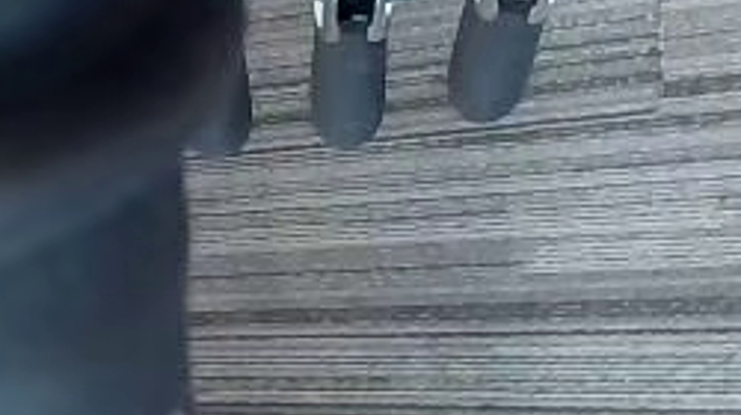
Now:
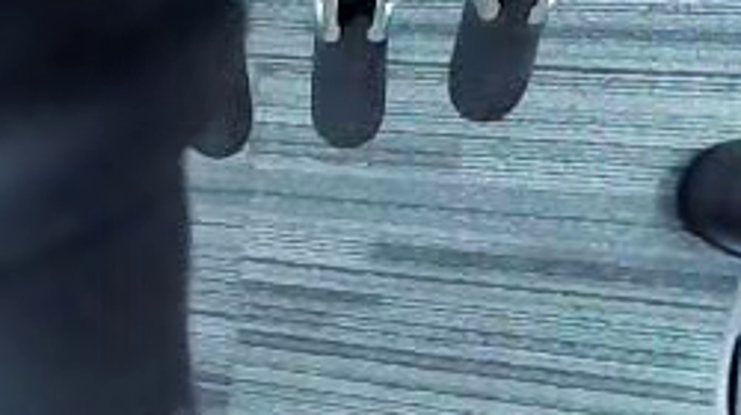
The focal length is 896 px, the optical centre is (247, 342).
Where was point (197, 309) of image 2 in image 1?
hidden
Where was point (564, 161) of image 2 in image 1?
[260, 227]
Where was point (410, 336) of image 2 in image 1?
hidden
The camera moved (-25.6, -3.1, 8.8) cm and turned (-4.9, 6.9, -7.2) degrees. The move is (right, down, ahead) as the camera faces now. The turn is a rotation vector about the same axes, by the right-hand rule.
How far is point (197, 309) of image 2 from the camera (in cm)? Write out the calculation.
Same point in image 1: hidden, so can't triangulate
Depth ≈ 65.2 cm
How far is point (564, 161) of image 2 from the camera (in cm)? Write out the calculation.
Same point in image 1: (260, 227)
Lens distortion: small
Without the rotation = (260, 227) rotated by (4.9, -6.9, 7.2) degrees = (171, 143)
Parallax in x = 171 − 564 = -393 px
Pixels from centre = 171 − 247 = -76 px
Depth = (focal length × move right − pixels from centre × move ahead) ÷ parallax = (896 × (-25.6) − (-76) × 8.8) ÷ (-393) = (-22937.6 − (-668.8)) ÷ (-393) = -22268.8 ÷ (-393) = 56.7 cm
